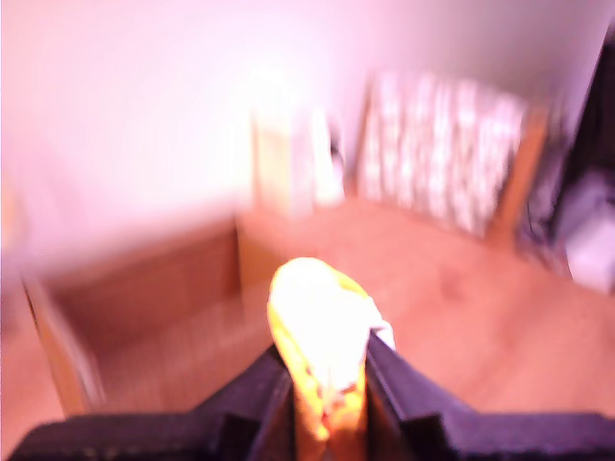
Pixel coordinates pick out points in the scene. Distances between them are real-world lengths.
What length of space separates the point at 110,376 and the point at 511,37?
4.140 feet

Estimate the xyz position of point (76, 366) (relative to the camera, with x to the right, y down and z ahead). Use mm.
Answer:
(-104, 59, 194)

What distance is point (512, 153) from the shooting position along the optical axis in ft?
2.159

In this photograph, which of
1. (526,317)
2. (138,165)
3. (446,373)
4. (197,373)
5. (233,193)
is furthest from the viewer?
(233,193)

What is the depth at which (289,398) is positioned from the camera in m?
0.091

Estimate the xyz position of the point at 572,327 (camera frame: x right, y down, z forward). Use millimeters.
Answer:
(287, 103, 479)

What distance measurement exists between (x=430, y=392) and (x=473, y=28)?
3.621ft

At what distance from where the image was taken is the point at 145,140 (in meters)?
0.609

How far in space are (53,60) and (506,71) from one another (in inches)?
44.06

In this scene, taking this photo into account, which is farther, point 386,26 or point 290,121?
point 386,26

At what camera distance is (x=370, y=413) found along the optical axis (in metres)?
0.092

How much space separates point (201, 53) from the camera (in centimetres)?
60.5

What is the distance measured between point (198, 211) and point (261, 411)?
639mm

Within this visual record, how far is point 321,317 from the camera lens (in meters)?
0.094

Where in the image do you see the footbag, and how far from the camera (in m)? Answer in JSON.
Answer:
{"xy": [322, 336], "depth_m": 0.091}

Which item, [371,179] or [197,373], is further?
[371,179]

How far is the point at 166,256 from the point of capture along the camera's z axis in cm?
32.1

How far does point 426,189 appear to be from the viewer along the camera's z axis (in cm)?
76.4
